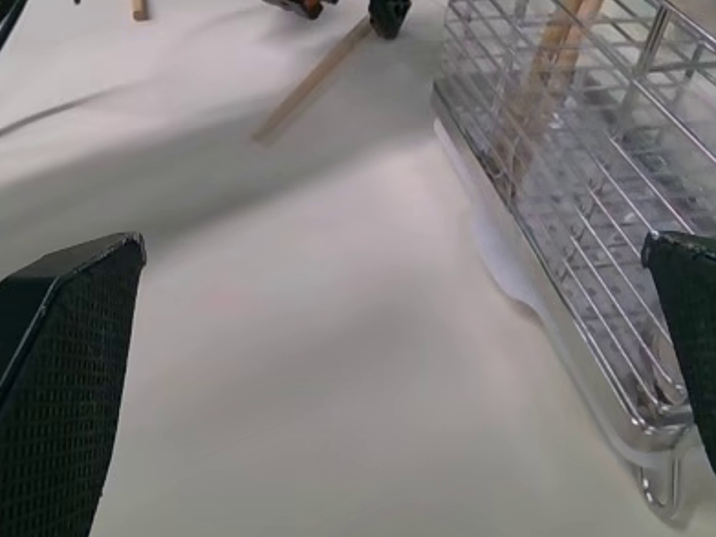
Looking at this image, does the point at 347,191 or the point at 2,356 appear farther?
the point at 347,191

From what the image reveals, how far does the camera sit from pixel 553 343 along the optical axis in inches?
11.05

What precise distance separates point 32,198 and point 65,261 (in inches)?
9.89

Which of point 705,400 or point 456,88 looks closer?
point 705,400

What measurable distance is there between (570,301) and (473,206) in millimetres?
77

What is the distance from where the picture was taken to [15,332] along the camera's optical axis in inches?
2.58

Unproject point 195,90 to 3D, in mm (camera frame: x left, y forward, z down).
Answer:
(88, 378, -96)

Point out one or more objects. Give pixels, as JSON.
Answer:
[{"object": "wire basket", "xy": [661, 127]}]

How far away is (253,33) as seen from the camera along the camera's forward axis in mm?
429

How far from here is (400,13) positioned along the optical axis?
0.421 metres

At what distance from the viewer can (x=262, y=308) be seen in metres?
0.278

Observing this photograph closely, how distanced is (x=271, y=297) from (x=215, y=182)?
0.075 meters

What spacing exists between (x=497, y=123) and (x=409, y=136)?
68 mm

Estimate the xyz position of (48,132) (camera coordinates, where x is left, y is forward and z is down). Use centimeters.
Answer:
(15.2, 34.0, -6.7)

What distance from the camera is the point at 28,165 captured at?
32.0 cm

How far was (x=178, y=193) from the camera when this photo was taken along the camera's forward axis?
1.050 ft

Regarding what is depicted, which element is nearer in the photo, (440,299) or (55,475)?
(55,475)

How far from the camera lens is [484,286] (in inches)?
11.75
